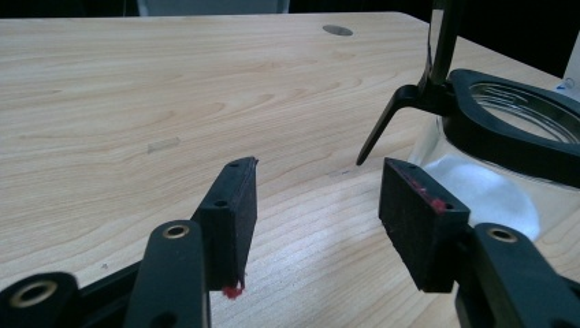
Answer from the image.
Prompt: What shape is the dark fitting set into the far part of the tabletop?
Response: It looks round, appearing as an oval from this angle.

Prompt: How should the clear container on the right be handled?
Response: Grip it gently and keep it upright, since it may be breakable and has something white inside.

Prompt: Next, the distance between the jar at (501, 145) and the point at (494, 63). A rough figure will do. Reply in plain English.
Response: Measured point to point, the jar at (501, 145) and the point at (494, 63) are 43 cm apart.

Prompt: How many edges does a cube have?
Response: A cube has twelve edges.

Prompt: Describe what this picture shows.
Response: A black two-fingered gripper is open above a light wood-grain table, with a clear container that has a black rim and something white inside it on the right.

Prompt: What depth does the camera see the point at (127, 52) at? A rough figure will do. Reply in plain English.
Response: Looking through the camera, the point at (127, 52) is about 31 cm away.

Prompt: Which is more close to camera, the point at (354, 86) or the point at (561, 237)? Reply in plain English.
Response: Checking the point at (354, 86) against the point at (561, 237), the one with less depth is the point at (561, 237).

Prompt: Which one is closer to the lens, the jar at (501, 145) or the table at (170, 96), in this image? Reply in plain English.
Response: The jar at (501, 145) and the table at (170, 96) differ in depth, and the closer of them is the jar.

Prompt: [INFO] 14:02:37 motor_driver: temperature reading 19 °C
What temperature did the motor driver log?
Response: The motor driver logged a temperature of 19 °C.

